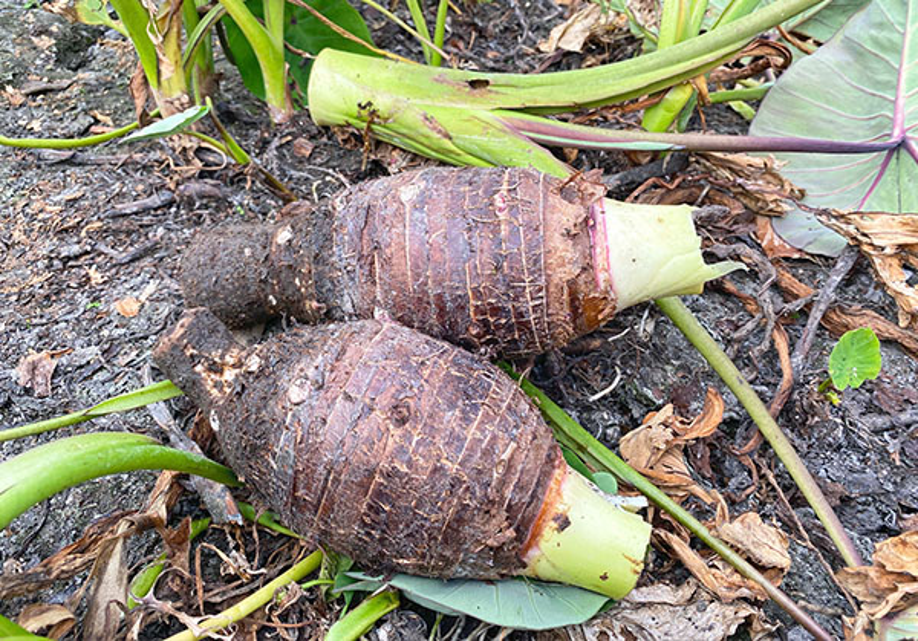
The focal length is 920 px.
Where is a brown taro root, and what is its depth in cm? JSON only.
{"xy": [456, 259], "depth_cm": 45.3}
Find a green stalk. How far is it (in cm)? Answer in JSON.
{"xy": [761, 421], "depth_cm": 47.1}
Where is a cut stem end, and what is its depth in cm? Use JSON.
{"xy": [649, 251], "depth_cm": 45.4}
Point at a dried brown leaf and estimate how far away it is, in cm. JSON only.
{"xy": [670, 445], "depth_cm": 47.6}
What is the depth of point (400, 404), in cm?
40.8
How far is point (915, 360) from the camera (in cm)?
53.5
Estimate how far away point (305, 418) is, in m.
0.41
